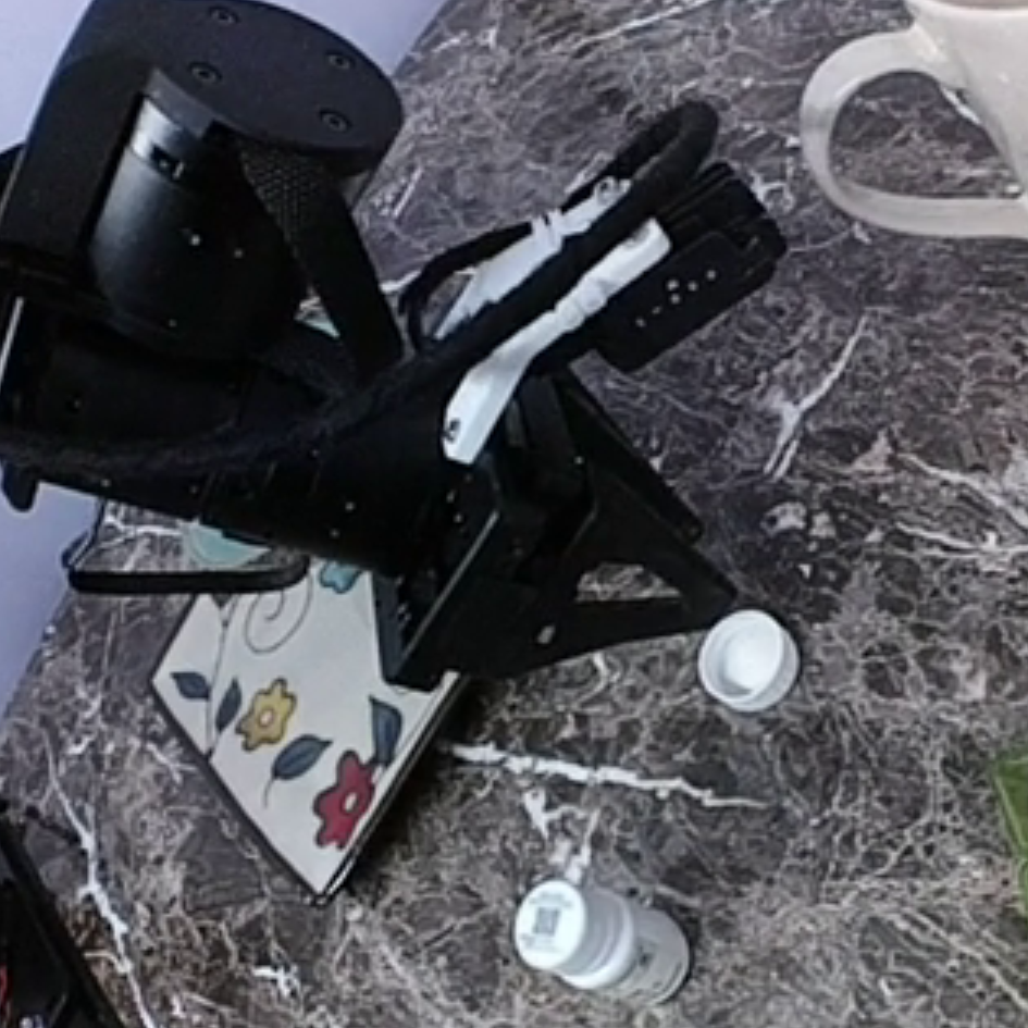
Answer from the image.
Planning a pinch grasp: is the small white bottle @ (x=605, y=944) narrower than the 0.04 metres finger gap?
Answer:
Yes.
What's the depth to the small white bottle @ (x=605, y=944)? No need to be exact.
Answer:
About 0.30 metres.
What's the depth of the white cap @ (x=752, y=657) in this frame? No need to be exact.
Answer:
Roughly 0.35 metres from the viewpoint.
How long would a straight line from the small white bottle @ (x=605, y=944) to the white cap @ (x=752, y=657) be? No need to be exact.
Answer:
Somewhere around 0.10 metres.
